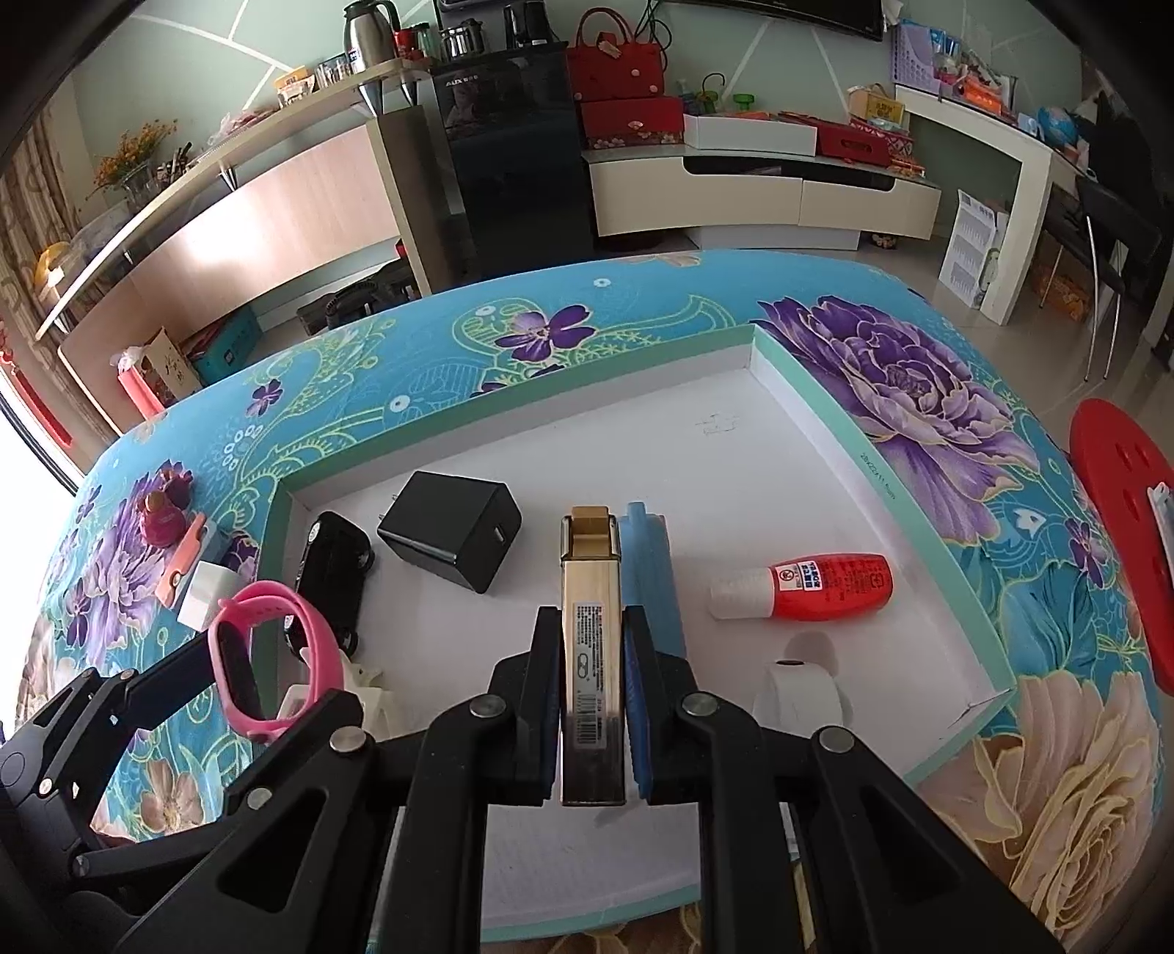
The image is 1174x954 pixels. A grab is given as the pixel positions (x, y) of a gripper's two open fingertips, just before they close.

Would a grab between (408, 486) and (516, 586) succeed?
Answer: Yes

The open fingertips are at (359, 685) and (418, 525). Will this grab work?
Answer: No

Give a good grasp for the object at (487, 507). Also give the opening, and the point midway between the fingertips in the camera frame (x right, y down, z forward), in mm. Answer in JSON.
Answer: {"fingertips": [[411, 603], [487, 470]], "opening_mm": 75, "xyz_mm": [-62, 13, 200]}

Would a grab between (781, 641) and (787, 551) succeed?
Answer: Yes

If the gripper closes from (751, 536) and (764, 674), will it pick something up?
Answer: No

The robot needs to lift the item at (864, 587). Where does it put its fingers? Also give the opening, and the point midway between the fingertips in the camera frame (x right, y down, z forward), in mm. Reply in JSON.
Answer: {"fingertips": [[812, 545], [817, 652]], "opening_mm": 48, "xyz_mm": [93, 37, 162]}

